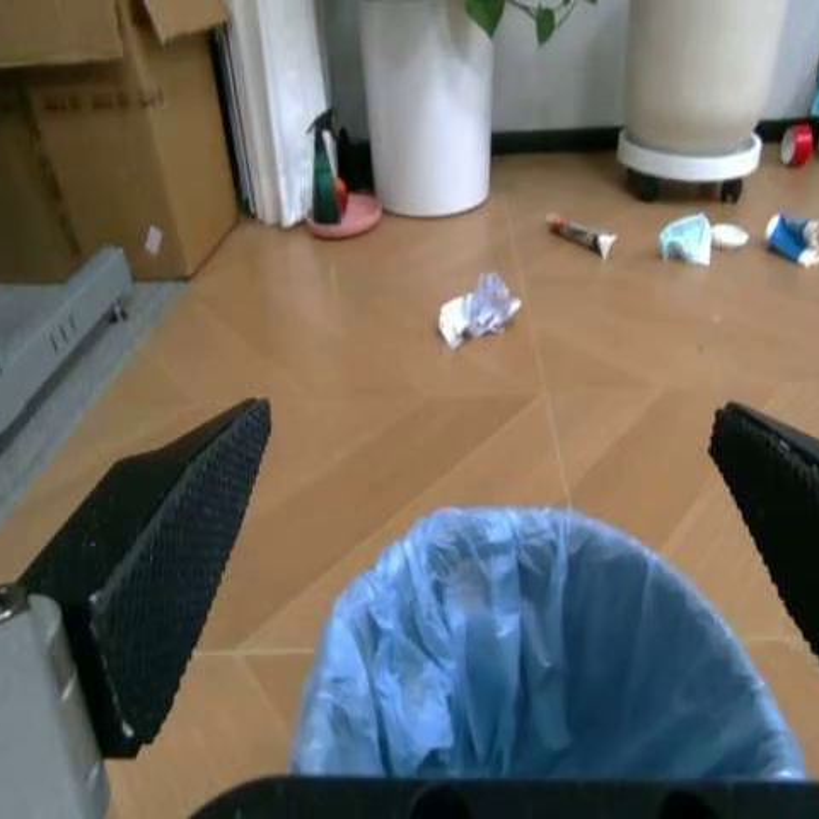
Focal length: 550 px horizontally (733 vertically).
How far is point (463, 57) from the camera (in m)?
1.325
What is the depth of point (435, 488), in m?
0.748
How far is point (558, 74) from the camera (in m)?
1.780
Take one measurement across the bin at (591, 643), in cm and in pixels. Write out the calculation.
True size ≈ 22.6 cm
Edge pixels: (320, 645), (738, 642)
Size in pixels = √((738 − 320)² + (645 − 642)²) = 418 px
